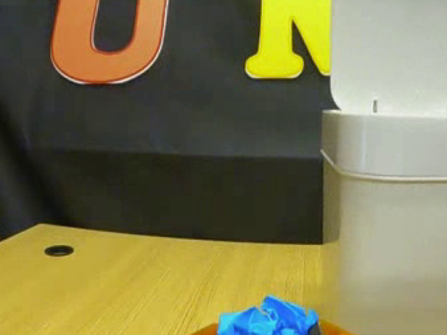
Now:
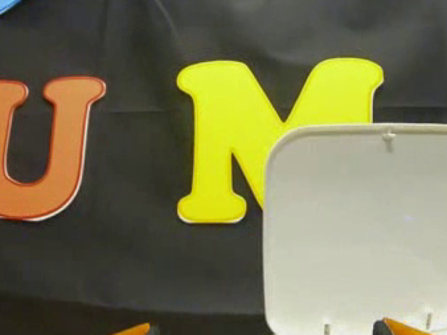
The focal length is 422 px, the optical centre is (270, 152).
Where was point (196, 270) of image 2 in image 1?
[262, 121]
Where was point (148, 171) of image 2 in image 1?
[220, 38]
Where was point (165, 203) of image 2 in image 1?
[235, 63]
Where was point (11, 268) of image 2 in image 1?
[93, 128]
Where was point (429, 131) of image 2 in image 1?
out of view
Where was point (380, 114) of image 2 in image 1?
out of view
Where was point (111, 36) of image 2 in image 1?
out of view
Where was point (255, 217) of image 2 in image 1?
[311, 78]
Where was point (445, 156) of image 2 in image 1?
out of view
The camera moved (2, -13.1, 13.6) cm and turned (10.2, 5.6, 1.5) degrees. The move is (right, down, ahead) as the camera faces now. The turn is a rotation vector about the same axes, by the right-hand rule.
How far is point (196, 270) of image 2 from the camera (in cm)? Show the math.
In image 1: (262, 121)
Lens distortion: too large to triangulate
Depth ≈ 61.4 cm
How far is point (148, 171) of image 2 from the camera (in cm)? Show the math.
In image 1: (220, 38)
Lens distortion: too large to triangulate
Depth ≈ 65.2 cm
